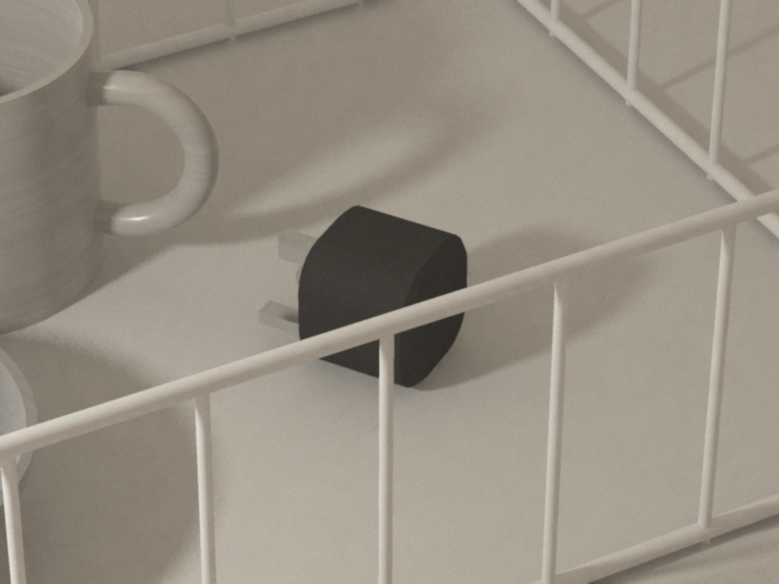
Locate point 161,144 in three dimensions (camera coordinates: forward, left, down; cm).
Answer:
(99.0, 7.1, -4.6)

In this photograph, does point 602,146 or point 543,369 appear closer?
point 543,369

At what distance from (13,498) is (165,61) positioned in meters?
0.34

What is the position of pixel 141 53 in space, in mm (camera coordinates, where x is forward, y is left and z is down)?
(1024, 80, -77)

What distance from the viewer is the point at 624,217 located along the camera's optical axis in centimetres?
95.9

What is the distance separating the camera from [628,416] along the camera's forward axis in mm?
881

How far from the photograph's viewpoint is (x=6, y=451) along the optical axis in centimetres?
70.0

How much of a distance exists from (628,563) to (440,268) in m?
0.10

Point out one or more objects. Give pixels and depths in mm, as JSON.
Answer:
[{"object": "plug", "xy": [371, 284], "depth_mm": 870}]

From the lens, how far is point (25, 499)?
2.791 feet

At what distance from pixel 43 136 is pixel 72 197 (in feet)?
0.09

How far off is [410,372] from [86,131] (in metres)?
0.12

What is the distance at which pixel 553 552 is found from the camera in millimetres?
809

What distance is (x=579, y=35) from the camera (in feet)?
3.42

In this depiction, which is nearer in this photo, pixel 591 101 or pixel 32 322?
pixel 32 322

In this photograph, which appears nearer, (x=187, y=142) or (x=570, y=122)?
(x=187, y=142)

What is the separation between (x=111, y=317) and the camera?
0.92 metres

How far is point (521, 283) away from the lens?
2.462ft
